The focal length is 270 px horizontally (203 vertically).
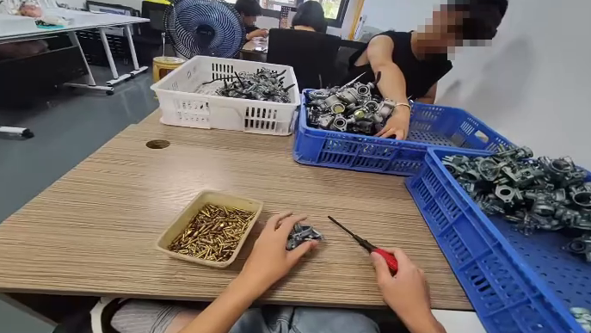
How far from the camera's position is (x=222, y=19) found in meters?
1.590

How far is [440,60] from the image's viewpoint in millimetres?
1205

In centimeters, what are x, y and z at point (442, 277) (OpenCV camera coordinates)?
(26.6, 26.6, 48.0)

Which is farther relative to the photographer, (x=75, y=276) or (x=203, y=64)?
(x=203, y=64)

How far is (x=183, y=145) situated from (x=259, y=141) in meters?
0.218

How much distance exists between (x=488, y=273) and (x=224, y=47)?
1809 millimetres

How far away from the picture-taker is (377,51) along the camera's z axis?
3.360 feet

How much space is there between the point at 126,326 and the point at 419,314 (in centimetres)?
50.4

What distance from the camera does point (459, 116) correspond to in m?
1.056

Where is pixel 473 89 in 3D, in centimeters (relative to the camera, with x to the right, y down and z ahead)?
(77.5, -43.8, 122.1)

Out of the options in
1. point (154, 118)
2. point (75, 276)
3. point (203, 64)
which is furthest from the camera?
point (203, 64)

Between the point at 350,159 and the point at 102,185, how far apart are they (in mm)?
589

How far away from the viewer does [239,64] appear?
4.221 ft

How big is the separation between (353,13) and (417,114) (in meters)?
3.555

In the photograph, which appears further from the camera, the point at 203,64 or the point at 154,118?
the point at 203,64

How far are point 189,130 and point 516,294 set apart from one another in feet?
2.936

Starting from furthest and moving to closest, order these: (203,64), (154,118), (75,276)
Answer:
(203,64)
(154,118)
(75,276)

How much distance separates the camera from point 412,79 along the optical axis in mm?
1293

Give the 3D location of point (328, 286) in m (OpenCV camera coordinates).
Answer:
(0.052, 0.257, 0.424)

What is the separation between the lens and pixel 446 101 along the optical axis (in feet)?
4.624

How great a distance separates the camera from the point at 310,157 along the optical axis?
728mm

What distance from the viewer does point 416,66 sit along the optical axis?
47.77 inches

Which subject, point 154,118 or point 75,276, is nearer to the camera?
point 75,276
